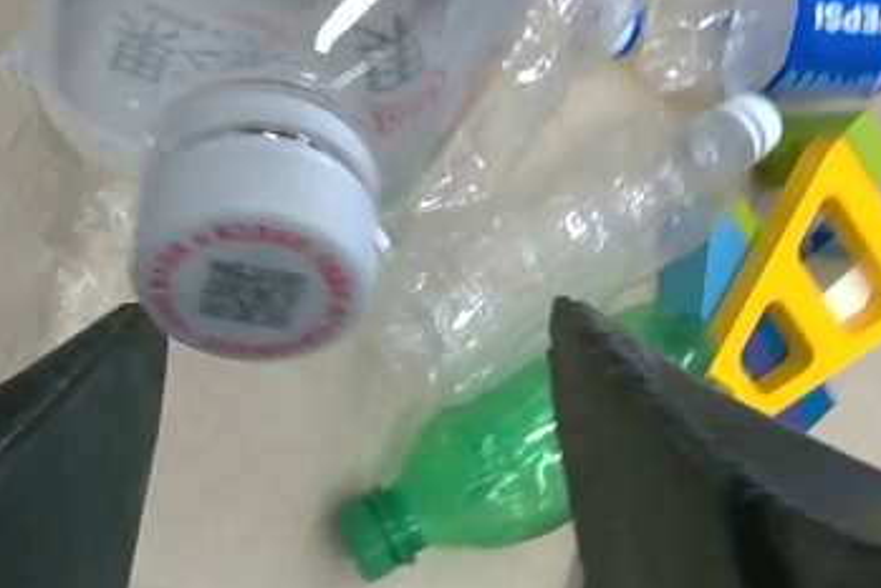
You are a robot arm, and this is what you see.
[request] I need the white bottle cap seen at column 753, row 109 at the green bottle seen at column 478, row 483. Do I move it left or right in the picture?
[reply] left
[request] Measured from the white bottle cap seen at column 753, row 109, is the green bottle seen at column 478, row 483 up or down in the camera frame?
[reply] down
